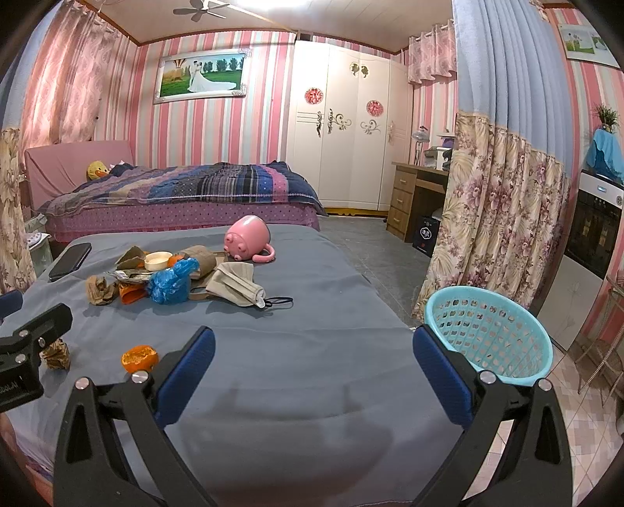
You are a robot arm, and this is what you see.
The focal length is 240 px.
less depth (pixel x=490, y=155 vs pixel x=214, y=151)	Pixel x=490, y=155
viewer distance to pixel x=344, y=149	2.58m
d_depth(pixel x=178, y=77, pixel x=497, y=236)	1.39m
